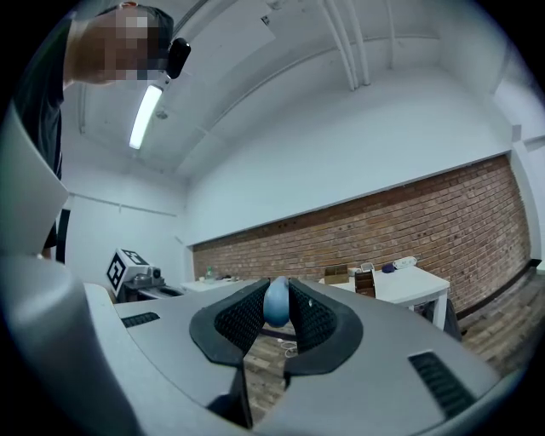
Going by depth from the camera, is the spot at pixel (226, 221) the nearer one relative to the spot at pixel (175, 217)? yes
Estimate the distance from the camera to the spot at pixel (186, 157). No need to be exact. Somewhere near 226 cm.
Let me check the distance from the spot at pixel (206, 191) to the spot at pixel (225, 245). No need to be exact. approx 115 cm
Along the viewing direction, how far away is the spot at pixel (256, 289)? No need to be exact. Around 9 cm.
How far is the spot at pixel (175, 217) from the spot at pixel (186, 157)? No need to be exact. Roughly 137 cm in a straight line.
Work out how far the spot at pixel (380, 145) is from the camera's viewpoint. No need to be exact. The spot at pixel (380, 145) sits about 87 cm away.
